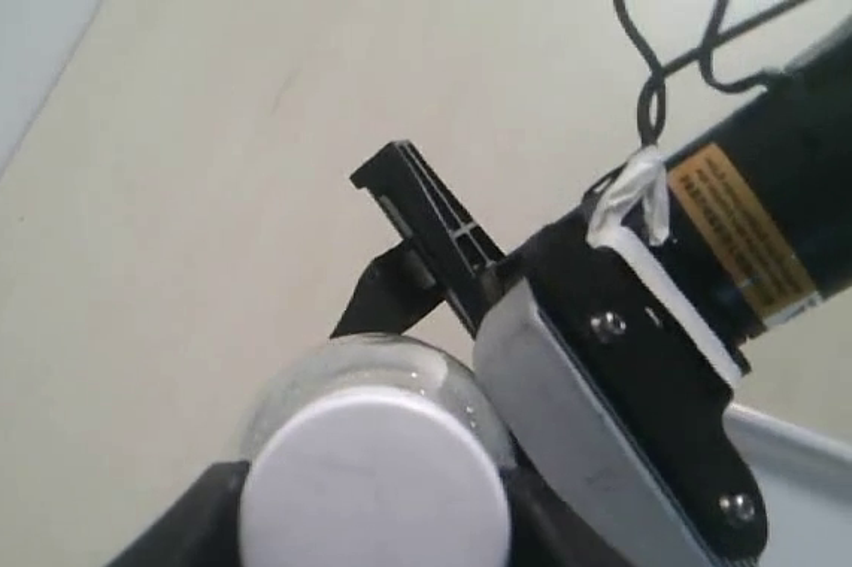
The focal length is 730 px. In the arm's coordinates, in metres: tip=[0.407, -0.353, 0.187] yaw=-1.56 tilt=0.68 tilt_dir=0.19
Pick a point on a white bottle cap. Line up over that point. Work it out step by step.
White bottle cap: pixel (375, 527)
Going straight down, the gripper lands at: (444, 542)
Gap right in the image: about 0.003 m
Gap up in the image: about -0.002 m
Image right, in the arm's axes = (cos(yaw), sin(yaw)) = (cos(-1.56), sin(-1.56)) = (0.011, -1.000)
Image up, in the arm's axes = (-sin(yaw), cos(yaw)) = (1.000, 0.011)
Move = gap right * image right + gap up * image up = 0.003 * (0.011, -1.000) + (-0.002) * (1.000, 0.011) = (-0.002, -0.003) m
Target = tip + move = (0.407, -0.353) + (-0.002, -0.003) = (0.405, -0.356) m
Length of the move = sqrt((-0.002)^2 + (-0.003)^2) = 0.004 m
Lined up to begin with (within 0.02 m)? 0.004 < 0.02, so yes
